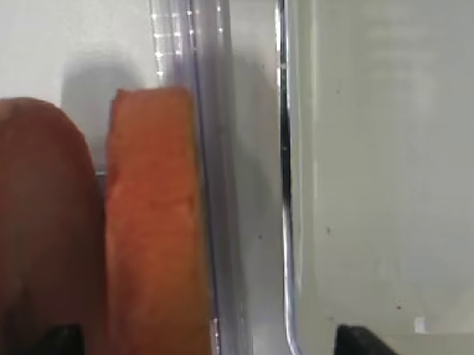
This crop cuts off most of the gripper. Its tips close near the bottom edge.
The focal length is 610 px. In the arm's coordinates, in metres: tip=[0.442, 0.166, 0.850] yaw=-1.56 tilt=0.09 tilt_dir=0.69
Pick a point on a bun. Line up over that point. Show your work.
Bun: pixel (160, 313)
Going straight down, the gripper lands at: (210, 350)
Gap right in the picture: about -0.007 m
Gap up in the picture: about 0.019 m
Picture right, in the arm's axes = (cos(yaw), sin(yaw)) = (cos(-1.56), sin(-1.56)) = (0.011, -1.000)
Picture up, in the arm's axes = (-sin(yaw), cos(yaw)) = (1.000, 0.011)
Move = gap right * picture right + gap up * picture up = -0.007 * (0.011, -1.000) + 0.019 * (1.000, 0.011) = (0.019, 0.007) m
New position = tip + move = (0.442, 0.166) + (0.019, 0.007) = (0.461, 0.173) m
Distance to move = sqrt(0.019^2 + 0.007^2) = 0.02025 m
Already lined up (within 0.02 m)? 0.02025 >= 0.02, so no
